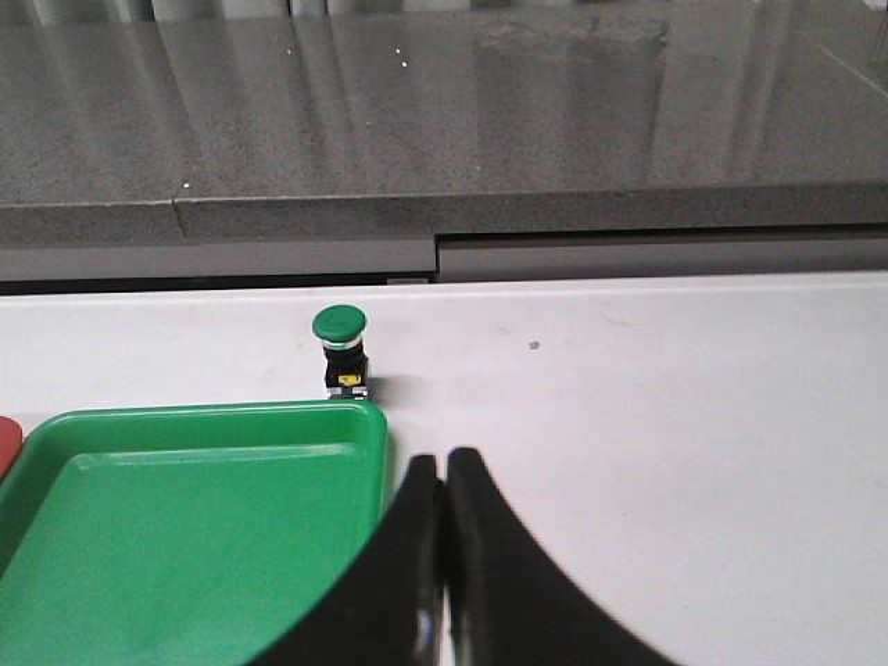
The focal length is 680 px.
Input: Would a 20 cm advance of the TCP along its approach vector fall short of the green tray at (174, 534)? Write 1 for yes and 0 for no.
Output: 1
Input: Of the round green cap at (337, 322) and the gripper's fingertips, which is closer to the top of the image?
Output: the round green cap at (337, 322)
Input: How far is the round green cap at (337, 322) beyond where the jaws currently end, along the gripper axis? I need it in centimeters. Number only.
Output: 34.8
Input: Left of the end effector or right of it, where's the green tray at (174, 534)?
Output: left
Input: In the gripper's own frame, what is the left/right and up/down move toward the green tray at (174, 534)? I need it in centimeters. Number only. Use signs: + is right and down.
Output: [-17.4, 21.2]
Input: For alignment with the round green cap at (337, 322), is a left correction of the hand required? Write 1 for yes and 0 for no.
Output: 1
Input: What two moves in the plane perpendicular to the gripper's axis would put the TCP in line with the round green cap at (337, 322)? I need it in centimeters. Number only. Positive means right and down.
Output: [-7.7, 10.0]
